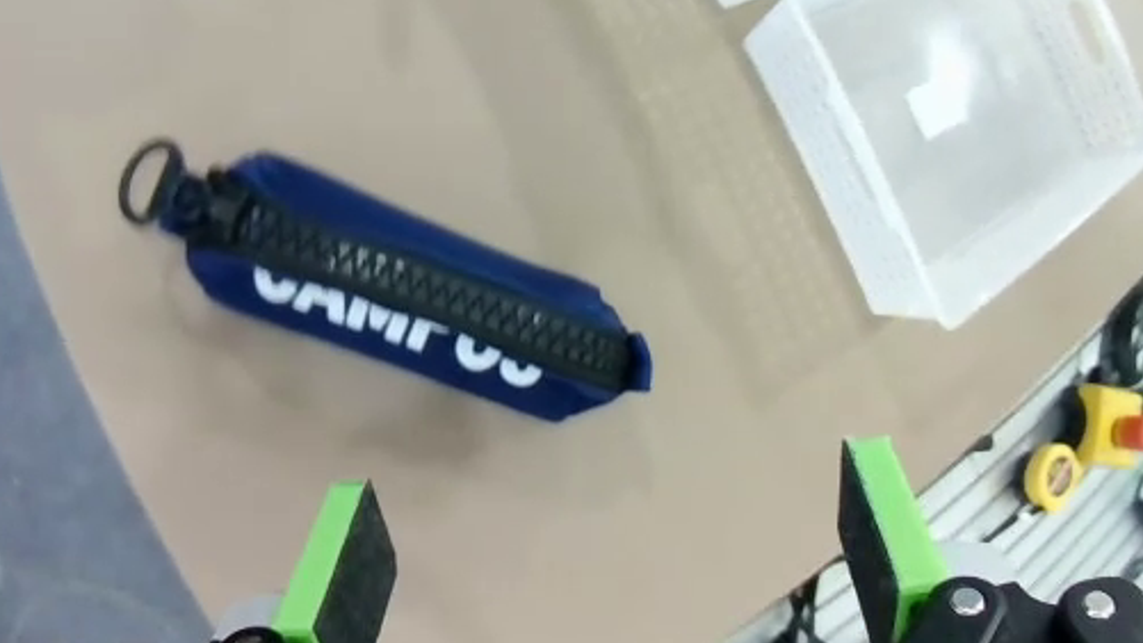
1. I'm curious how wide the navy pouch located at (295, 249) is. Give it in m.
0.074m, roughly.
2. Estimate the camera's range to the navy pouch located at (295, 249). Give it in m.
The depth is 0.316m.
